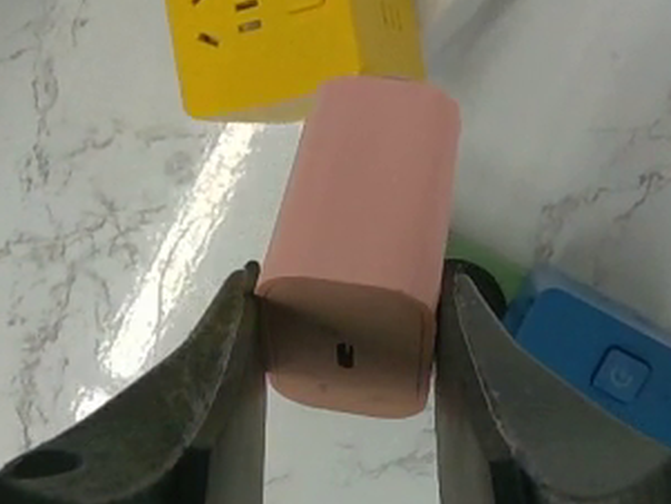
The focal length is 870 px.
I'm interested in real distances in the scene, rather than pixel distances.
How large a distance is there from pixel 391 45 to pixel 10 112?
18.1 centimetres

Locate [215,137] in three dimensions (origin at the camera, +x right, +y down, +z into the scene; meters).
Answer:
(-0.047, -0.046, 0.345)

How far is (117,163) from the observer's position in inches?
13.90

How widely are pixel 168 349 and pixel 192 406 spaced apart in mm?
270

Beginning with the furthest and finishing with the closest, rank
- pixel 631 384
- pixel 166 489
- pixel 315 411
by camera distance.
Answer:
pixel 315 411 > pixel 631 384 > pixel 166 489

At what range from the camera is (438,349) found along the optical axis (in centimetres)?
13.0

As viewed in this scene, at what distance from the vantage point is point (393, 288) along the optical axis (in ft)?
0.410

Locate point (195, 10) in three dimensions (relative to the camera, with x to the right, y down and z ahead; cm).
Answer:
(-4.1, -7.1, 25.3)

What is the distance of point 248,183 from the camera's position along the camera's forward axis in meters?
0.345

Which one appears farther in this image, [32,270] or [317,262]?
[32,270]

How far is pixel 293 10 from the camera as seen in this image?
242mm

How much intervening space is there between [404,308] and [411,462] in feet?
0.751

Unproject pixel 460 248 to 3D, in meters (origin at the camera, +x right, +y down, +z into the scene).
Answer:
(0.048, -0.002, 0.333)

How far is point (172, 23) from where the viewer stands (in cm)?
25.6

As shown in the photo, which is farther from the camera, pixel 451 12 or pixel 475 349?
pixel 451 12

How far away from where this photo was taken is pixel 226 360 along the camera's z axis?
10.7cm

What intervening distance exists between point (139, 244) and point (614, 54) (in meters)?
0.199

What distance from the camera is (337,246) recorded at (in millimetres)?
128

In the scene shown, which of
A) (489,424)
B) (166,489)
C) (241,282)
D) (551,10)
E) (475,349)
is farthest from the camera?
(551,10)

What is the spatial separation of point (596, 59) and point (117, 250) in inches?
7.96

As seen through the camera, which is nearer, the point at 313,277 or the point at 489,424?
the point at 489,424

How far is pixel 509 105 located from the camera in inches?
12.79

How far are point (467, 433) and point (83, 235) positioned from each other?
29.7 centimetres
